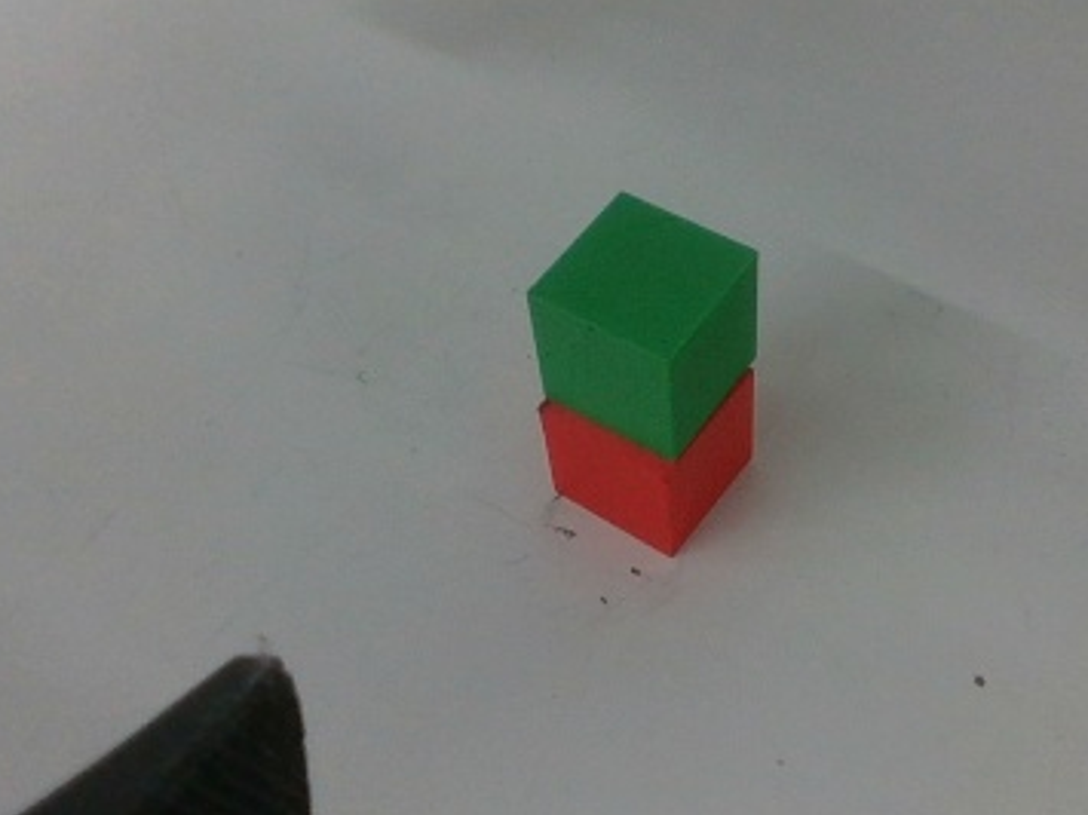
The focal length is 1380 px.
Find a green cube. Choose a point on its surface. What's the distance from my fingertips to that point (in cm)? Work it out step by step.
Where the fingertips would meet: at (727, 764), depth ≈ 11.9 cm
Green cube: at (645, 295), depth ≈ 39.9 cm
Forward = object depth − fingertip depth = 39.9 − 11.9 = 28.0 cm
Right of the fingertips ≈ -0.8 cm
Down from the fingertips ≈ -6.0 cm
Straight-line distance = √(forward² + right² + down²) = √(28.0² + (-0.8)² + (-6.0)²) = 28.6 cm
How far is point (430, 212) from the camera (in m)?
0.569
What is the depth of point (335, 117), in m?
0.603
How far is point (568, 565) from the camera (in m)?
0.470
